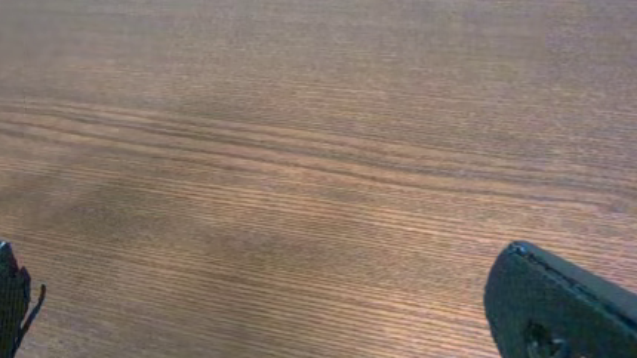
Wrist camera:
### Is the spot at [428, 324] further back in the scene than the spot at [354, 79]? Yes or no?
No.

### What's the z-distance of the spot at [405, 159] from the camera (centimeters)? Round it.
That's 34 cm.

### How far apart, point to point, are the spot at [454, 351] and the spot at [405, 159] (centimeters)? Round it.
Close to 14 cm.

